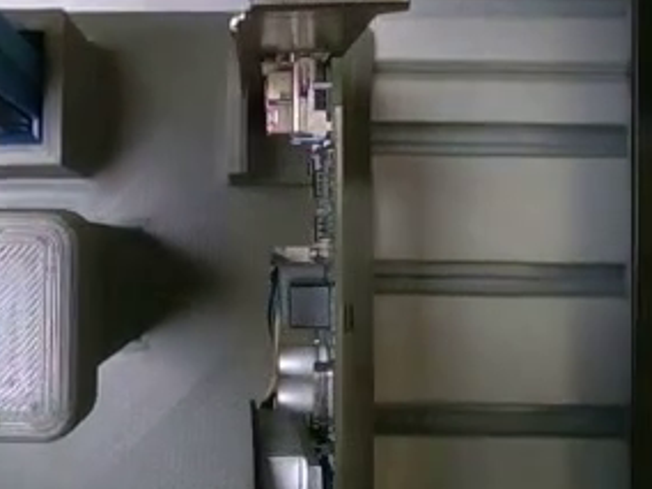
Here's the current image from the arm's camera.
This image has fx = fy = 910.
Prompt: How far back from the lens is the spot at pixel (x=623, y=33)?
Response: approximately 26.7 centimetres

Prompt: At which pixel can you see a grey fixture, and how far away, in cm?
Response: (x=159, y=402), 24.8 centimetres

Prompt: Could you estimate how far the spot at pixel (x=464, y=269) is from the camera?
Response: approximately 26.3 centimetres

